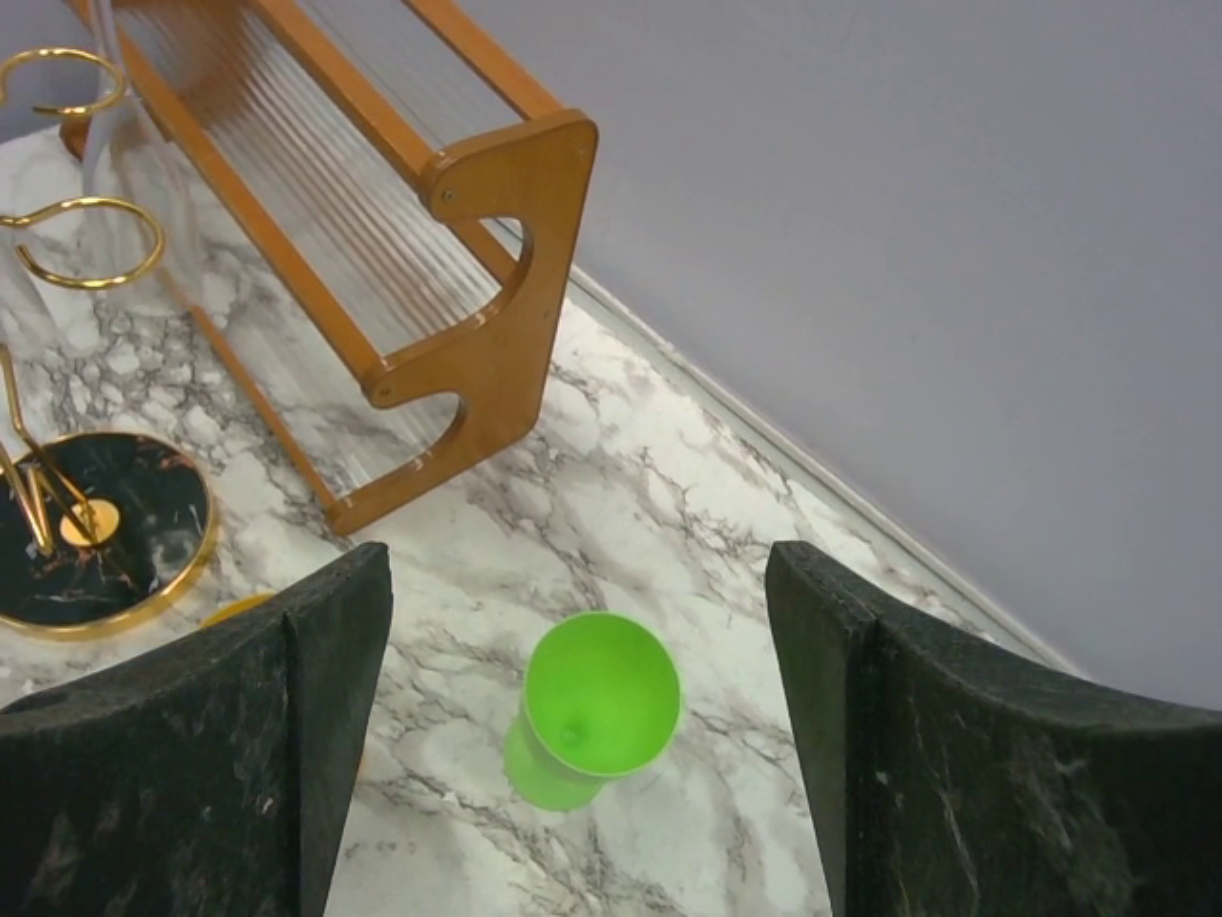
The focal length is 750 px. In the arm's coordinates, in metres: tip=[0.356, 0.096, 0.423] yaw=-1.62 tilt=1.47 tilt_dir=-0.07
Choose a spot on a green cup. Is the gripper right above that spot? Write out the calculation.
Green cup: at (600, 692)
Where the gripper would land: (463, 836)
Gap right in the picture ≈ 0.070 m
Gap up in the picture ≈ 0.070 m
Picture right, in the arm's axes = (cos(yaw), sin(yaw)) = (cos(-1.62), sin(-1.62)) = (-0.049, -0.999)
Picture up, in the arm's axes = (-sin(yaw), cos(yaw)) = (0.999, -0.049)
Move = gap right × picture right + gap up × picture up = 0.070 × (-0.049, -0.999) + 0.070 × (0.999, -0.049) = (0.067, -0.073) m
Goal = tip + move = (0.356, 0.096) + (0.067, -0.073) = (0.423, 0.023) m
Distance to move = √(0.067² + (-0.073)²) = 0.099 m
Lined up (within 0.02 m)? 0.099 ≥ 0.02, so no
